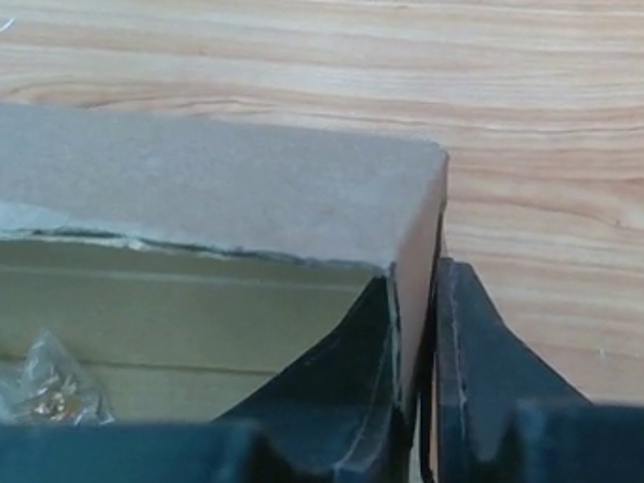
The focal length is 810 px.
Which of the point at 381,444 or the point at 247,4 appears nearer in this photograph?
the point at 381,444

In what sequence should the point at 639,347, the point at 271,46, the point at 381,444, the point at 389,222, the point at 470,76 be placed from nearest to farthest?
1. the point at 381,444
2. the point at 389,222
3. the point at 639,347
4. the point at 470,76
5. the point at 271,46

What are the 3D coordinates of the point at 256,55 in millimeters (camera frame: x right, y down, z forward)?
(-23, -68, 298)

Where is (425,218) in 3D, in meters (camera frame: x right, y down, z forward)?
(0.015, -0.003, 0.118)

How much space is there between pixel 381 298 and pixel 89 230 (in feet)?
0.14

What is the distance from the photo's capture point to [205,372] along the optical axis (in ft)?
0.81

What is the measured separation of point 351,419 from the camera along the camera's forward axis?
0.267ft

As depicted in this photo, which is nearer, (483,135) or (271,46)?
(483,135)

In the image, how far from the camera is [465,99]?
0.901 feet

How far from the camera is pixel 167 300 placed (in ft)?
0.69

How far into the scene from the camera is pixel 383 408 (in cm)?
8.8

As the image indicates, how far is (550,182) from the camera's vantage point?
257 mm

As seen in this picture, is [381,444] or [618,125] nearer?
[381,444]

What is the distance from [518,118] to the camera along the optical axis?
26.8cm

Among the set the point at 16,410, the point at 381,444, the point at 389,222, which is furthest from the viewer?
the point at 16,410

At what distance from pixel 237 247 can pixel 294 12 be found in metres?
0.21

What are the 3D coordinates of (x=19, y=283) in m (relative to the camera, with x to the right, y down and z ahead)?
(-0.076, 0.010, 0.218)

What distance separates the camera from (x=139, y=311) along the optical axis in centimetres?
22.0

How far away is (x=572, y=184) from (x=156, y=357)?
0.14 meters

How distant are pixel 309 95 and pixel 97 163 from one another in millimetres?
168

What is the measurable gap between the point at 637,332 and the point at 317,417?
17.9 centimetres

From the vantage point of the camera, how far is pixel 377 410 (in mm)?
86
